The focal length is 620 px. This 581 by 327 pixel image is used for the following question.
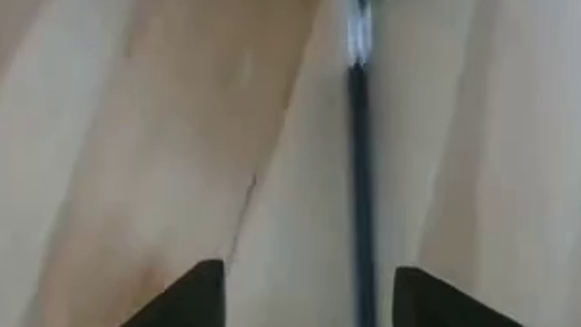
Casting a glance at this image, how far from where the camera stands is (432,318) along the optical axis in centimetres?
8.7

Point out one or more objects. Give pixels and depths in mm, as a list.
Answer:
- black handle (365,217): 154 mm

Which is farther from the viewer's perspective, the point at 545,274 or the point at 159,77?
the point at 545,274

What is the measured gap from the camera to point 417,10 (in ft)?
0.556

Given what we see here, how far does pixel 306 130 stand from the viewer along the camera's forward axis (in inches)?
6.01

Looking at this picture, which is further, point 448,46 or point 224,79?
point 448,46

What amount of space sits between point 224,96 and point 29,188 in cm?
4.9

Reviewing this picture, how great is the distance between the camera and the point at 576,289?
0.171 meters

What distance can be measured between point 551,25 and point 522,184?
4.9 cm

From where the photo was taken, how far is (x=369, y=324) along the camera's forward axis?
15.0 centimetres

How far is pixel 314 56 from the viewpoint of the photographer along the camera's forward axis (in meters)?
0.157

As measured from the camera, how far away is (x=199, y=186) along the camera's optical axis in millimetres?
142

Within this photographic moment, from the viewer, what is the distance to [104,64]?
0.139 meters

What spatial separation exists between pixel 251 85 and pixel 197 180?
2.7 centimetres

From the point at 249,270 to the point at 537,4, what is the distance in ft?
0.378

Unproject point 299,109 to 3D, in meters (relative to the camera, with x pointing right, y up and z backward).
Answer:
(0.002, 0.013, -0.153)

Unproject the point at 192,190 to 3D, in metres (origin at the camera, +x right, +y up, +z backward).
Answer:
(-0.023, -0.006, -0.141)

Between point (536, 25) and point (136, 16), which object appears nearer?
point (136, 16)
